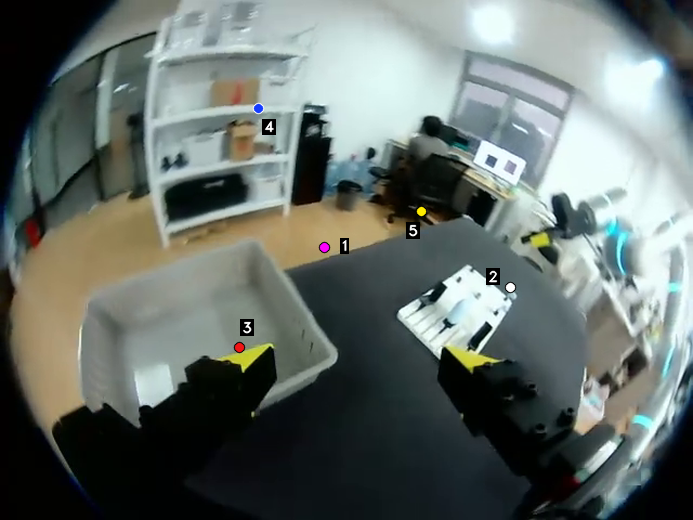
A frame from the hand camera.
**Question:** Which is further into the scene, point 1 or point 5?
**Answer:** point 5

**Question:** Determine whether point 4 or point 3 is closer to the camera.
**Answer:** point 3

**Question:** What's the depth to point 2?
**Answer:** ~0.535 m

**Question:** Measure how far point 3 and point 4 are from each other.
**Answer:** ~1.584 m

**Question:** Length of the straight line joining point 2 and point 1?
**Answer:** ~1.409 m

